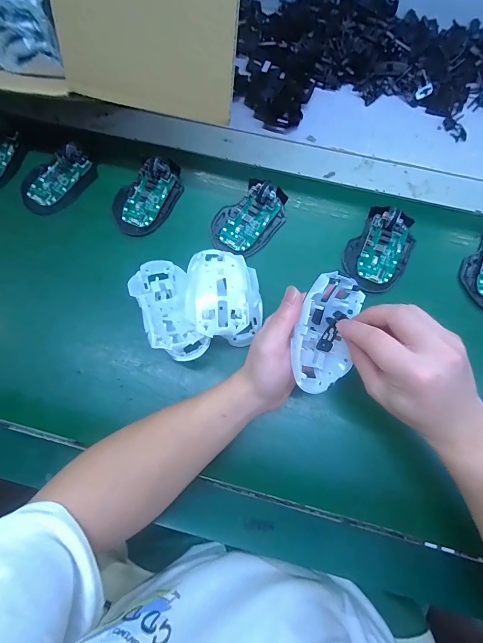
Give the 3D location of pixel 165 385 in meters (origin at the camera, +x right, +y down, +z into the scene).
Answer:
(-0.089, 0.074, 0.397)

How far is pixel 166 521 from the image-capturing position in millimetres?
365

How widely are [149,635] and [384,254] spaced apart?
17.03 inches

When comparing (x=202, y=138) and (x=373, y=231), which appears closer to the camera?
(x=373, y=231)

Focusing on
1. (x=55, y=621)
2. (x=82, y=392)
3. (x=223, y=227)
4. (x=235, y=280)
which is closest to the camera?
(x=55, y=621)

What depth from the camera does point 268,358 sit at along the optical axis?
31.1 centimetres

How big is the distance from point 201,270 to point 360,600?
1.354ft

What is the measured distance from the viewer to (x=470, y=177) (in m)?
0.463

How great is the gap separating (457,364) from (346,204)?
10.88 inches

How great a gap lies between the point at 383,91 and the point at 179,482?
587mm

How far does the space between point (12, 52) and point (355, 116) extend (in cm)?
43.3

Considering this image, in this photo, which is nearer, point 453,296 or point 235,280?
point 235,280

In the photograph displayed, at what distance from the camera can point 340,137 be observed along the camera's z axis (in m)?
0.486

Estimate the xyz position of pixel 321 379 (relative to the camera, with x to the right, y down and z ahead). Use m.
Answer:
(0.080, 0.058, 0.344)

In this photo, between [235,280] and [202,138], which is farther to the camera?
[202,138]

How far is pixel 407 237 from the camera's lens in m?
0.441

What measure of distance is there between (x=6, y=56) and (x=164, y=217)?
9.04 inches

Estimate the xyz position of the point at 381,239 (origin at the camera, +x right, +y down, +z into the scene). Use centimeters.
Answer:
(17.8, -10.4, 43.4)

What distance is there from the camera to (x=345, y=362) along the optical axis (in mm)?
346

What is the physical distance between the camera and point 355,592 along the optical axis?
1.287 ft

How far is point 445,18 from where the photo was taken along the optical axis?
49.2cm

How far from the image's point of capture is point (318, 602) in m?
0.345

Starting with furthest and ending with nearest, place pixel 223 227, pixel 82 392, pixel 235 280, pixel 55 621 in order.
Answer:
pixel 223 227
pixel 82 392
pixel 235 280
pixel 55 621
